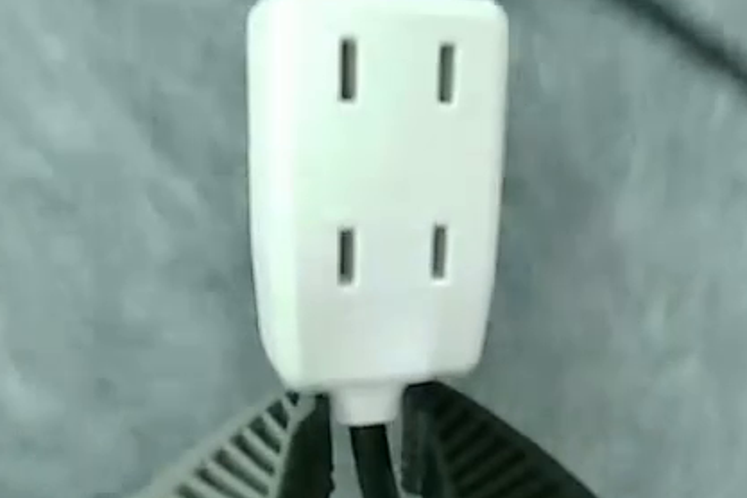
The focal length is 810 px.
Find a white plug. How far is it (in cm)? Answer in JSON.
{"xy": [375, 85], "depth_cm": 10.4}
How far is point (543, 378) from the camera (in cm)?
14.9
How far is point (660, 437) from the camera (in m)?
0.156
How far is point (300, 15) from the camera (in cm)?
10.0
